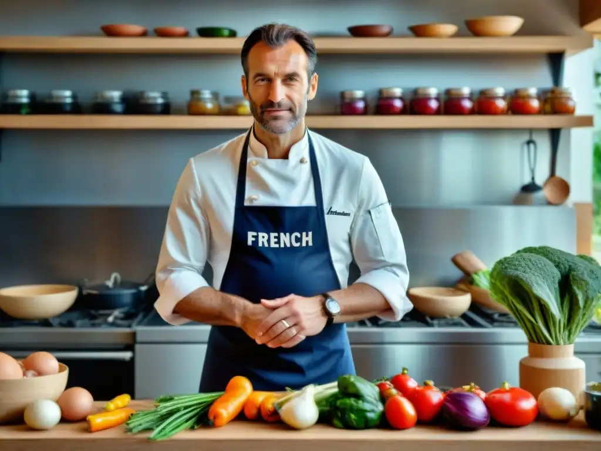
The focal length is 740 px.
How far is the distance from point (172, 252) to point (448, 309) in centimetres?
150

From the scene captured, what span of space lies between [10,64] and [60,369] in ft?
8.16

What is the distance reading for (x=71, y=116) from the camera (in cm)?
334

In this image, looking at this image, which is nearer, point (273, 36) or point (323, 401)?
point (323, 401)

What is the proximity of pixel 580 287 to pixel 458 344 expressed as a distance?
53.0 inches

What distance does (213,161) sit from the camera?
2.14m

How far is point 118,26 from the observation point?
3.36m

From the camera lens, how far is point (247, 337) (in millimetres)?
2115

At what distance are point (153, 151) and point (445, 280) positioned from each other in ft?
5.22

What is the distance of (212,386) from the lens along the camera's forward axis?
2193 mm

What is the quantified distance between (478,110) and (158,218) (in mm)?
1621

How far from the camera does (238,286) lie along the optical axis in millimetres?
2117

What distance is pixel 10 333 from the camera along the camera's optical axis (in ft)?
9.73

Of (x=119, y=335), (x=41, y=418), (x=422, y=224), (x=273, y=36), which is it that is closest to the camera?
(x=41, y=418)

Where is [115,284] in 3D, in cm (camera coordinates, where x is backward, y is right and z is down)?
(-340, -86, 27)

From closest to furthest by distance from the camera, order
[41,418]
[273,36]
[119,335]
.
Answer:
[41,418] → [273,36] → [119,335]

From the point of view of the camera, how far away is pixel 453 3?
11.9 ft

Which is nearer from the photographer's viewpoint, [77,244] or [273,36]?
[273,36]

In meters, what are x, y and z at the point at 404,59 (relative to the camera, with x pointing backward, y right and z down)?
(-3.66, 0.52, -0.82)

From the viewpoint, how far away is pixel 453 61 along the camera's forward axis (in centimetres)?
365

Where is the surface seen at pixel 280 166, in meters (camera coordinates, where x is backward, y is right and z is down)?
(-2.11, -0.06, -0.17)

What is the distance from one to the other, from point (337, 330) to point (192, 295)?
498mm

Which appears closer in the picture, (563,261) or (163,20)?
(563,261)
